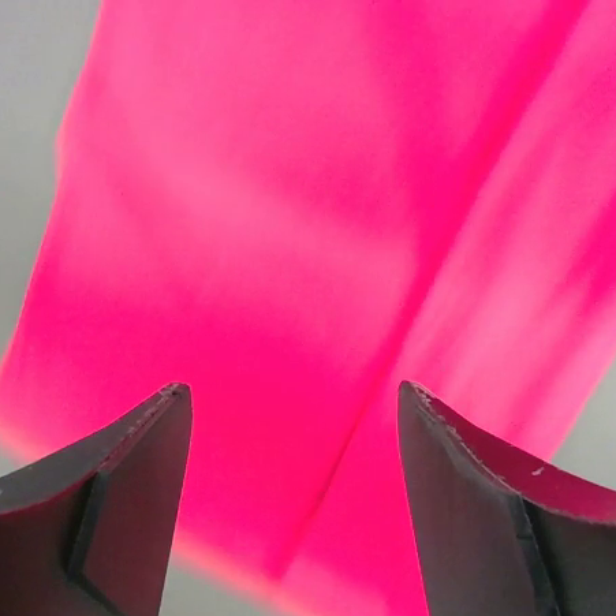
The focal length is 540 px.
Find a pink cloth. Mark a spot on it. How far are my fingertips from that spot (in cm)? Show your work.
Where the fingertips would meet: at (291, 397), depth ≈ 14.9 cm
Pink cloth: at (323, 204), depth ≈ 28.6 cm
Forward = object depth − fingertip depth = 28.6 − 14.9 = 13.7 cm
Right of the fingertips ≈ 1.8 cm
Down from the fingertips ≈ -8.6 cm
Straight-line distance = √(forward² + right² + down²) = √(13.7² + 1.8² + (-8.6)²) = 16.3 cm
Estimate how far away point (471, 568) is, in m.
0.086
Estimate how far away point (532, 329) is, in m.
0.271
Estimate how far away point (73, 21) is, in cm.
30.5
